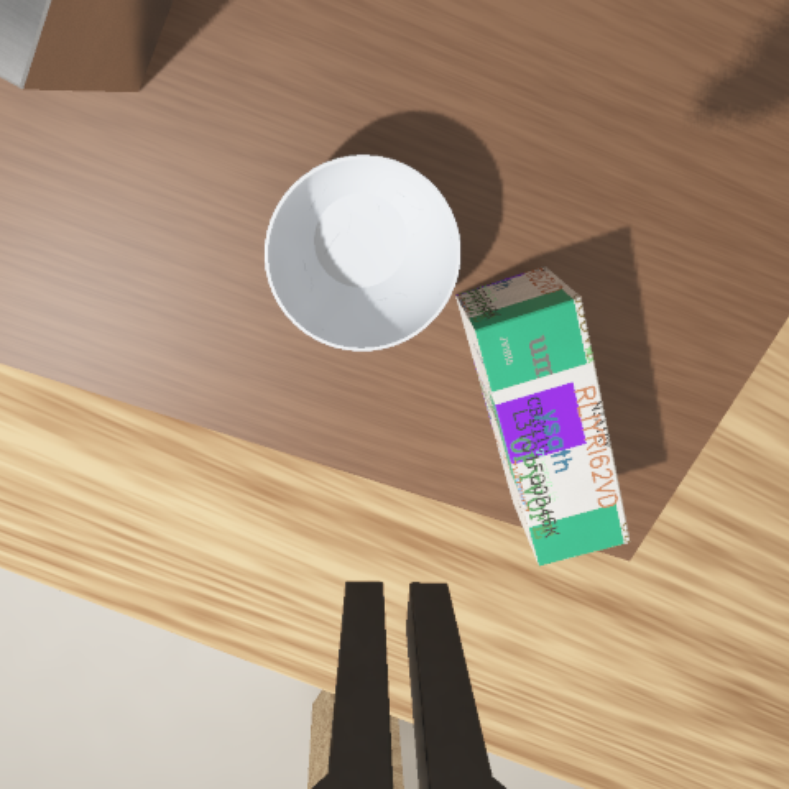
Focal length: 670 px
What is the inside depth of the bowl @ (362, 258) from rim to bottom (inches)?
1.5

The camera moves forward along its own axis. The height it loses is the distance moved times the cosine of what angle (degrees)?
24

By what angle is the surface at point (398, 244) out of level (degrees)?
1

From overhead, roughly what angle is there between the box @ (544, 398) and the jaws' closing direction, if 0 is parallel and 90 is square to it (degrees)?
70

